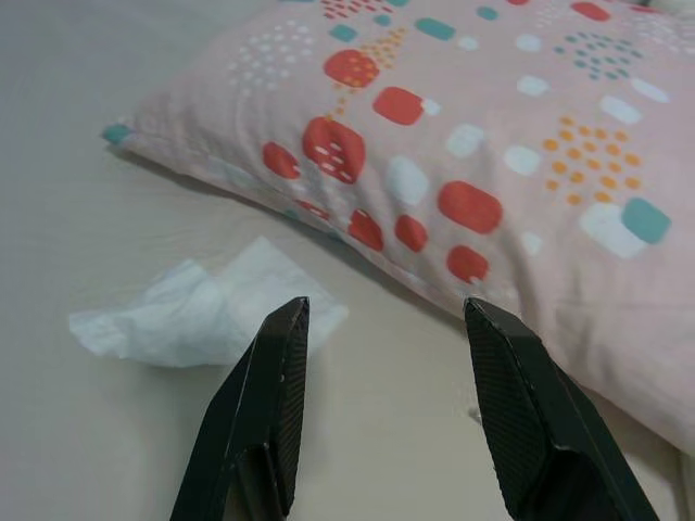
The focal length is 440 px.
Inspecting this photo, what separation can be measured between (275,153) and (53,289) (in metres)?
0.20

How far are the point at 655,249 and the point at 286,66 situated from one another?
247 mm

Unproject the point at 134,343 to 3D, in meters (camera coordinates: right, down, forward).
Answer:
(-0.143, 0.056, 0.294)

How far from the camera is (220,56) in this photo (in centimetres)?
31.7

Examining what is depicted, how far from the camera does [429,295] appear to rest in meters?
0.30

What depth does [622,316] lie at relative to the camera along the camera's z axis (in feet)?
0.77

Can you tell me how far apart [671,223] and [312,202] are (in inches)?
8.26

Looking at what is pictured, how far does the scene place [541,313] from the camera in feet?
0.82

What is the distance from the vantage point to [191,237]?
0.36 metres

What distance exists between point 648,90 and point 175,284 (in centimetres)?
34.1

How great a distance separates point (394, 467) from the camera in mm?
280

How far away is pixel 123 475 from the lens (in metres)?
0.27

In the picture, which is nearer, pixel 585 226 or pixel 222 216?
pixel 585 226

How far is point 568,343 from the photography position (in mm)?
248

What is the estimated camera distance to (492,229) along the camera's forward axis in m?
0.25

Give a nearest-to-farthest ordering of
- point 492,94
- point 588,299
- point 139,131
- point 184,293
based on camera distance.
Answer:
point 588,299
point 492,94
point 184,293
point 139,131

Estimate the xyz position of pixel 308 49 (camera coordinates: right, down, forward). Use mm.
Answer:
(-26, -142, 298)

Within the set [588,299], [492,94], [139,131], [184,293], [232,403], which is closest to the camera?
[232,403]

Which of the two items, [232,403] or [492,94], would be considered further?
[492,94]

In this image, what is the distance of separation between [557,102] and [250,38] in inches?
8.39

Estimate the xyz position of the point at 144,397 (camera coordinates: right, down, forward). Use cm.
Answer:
(-13.3, 9.1, 28.9)

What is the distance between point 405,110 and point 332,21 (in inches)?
3.78

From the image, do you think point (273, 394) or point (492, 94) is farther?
point (492, 94)
